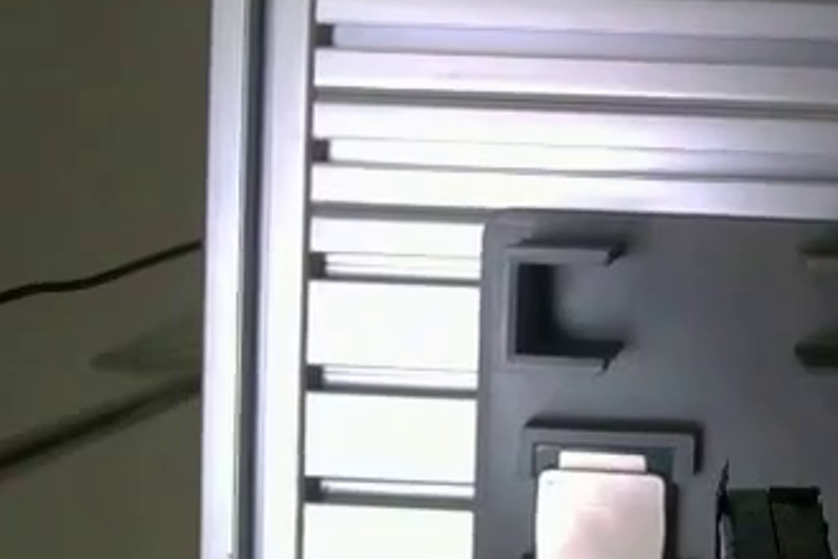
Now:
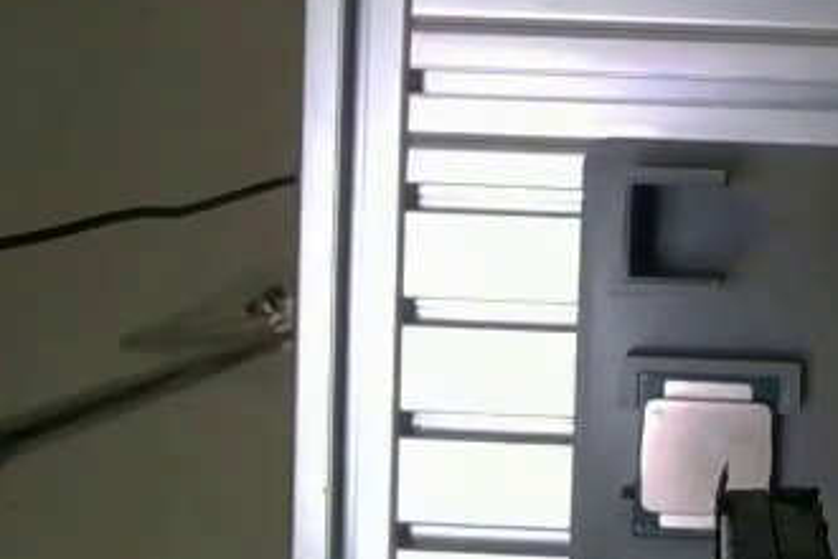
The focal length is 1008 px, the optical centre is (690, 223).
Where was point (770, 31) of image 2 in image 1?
[668, 102]
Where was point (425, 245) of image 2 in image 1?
[329, 312]
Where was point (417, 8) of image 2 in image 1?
[320, 79]
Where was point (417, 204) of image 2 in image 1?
[322, 272]
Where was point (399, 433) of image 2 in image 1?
[305, 498]
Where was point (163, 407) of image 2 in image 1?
[137, 425]
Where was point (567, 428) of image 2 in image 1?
[468, 493]
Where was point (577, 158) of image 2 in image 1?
[477, 228]
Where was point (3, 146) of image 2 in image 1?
out of view
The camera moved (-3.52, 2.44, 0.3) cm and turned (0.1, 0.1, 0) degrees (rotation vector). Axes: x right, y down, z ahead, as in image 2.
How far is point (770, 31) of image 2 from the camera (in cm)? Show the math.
Match in image 1: (668, 102)
Lens distortion: small
Without the rotation = (668, 102) rotated by (-0.1, -0.1, 0) degrees = (666, 104)
Parallax in x = 666 - 770 = -104 px
Pixels from centre = 666 - 690 = -24 px
Depth = (focal length * move right - pixels from centre * move ahead) / parallax = (1008 * (-3.52) - (-24) * 0.3) / (-104) = (-3548.16 - (-7.2)) / (-104) = -3540.96 / (-104) = 34.0 cm
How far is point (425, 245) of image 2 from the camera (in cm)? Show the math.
Match in image 1: (329, 312)
Lens distortion: small
Without the rotation = (329, 312) rotated by (-0.1, -0.1, 0) degrees = (327, 314)
Parallax in x = 327 - 425 = -98 px
Pixels from centre = 327 - 690 = -363 px
Depth = (focal length * move right - pixels from centre * move ahead) / parallax = (1008 * (-3.52) - (-363) * 0.3) / (-98) = (-3548.16 - (-108.9)) / (-98) = -3439.26 / (-98) = 35.1 cm
